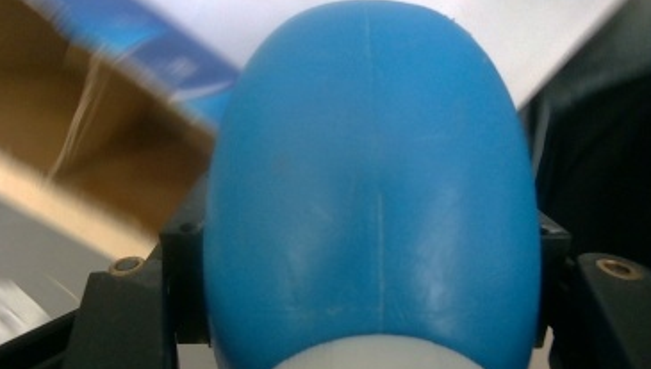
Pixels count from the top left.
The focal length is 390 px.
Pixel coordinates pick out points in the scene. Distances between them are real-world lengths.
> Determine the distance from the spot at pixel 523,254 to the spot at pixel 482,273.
1.0 cm
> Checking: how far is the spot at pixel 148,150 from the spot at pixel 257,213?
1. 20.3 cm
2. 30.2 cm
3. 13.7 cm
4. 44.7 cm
2
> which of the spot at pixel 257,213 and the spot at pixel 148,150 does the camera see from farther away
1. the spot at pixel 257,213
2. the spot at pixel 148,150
2
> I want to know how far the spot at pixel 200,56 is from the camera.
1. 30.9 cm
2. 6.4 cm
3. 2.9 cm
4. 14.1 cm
1
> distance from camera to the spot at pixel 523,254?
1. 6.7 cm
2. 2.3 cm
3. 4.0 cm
1
